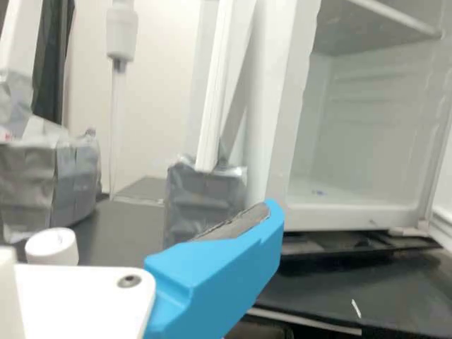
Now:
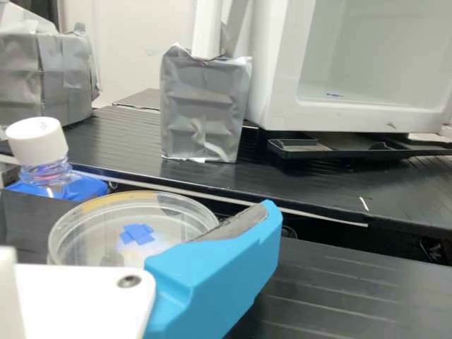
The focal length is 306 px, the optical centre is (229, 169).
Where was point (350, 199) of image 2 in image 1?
[343, 304]
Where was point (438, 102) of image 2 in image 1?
[411, 200]
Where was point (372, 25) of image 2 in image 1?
[346, 130]
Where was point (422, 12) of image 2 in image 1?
[388, 122]
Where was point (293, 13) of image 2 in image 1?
[280, 135]
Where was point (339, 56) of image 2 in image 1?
[320, 153]
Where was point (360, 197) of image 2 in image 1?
[352, 301]
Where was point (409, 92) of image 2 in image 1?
[385, 189]
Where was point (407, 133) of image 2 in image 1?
[387, 230]
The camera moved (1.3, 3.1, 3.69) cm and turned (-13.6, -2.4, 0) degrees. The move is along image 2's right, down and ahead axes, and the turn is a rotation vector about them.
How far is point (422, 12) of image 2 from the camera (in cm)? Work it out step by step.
Match in image 1: (388, 122)
Lens distortion: small
Without the rotation = (388, 122) rotated by (13.6, 2.4, 0) degrees = (417, 41)
Shift in y = 41 − 12 = 29 px
Pixels from centre = 41 − 169 = -128 px
Depth = (focal length × move down − pixels from centre × move ahead) / shift = (306 × 3.1 − (-128) × 3.69) / 29 = (948.6 − (-472.32)) / 29 = 1420.92 / 29 = 49.0 cm
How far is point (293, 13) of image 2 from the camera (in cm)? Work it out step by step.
Match in image 1: (280, 135)
Lens distortion: small
Without the rotation = (280, 135) rotated by (13.6, 2.4, 0) degrees = (297, 57)
Shift in y = 57 − 13 = 44 px
Pixels from centre = 57 − 169 = -112 px
Depth = (focal length × move down − pixels from centre × move ahead) / shift = (306 × 3.1 − (-112) × 3.69) / 44 = (948.6 − (-413.28)) / 44 = 1361.88 / 44 = 31.0 cm
